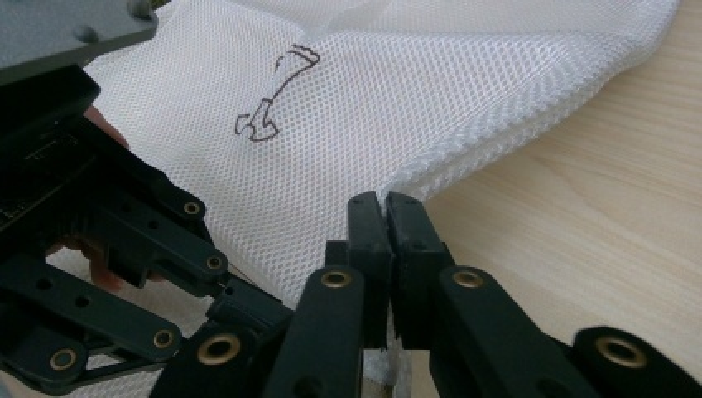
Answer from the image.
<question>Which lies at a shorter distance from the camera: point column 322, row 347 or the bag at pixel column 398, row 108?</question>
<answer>point column 322, row 347</answer>
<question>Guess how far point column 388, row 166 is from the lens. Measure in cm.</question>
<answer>19.9 cm</answer>
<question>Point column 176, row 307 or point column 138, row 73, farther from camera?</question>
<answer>point column 138, row 73</answer>
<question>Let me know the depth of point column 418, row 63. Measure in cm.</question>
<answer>21.2 cm</answer>
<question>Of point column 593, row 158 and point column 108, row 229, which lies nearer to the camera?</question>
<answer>point column 108, row 229</answer>
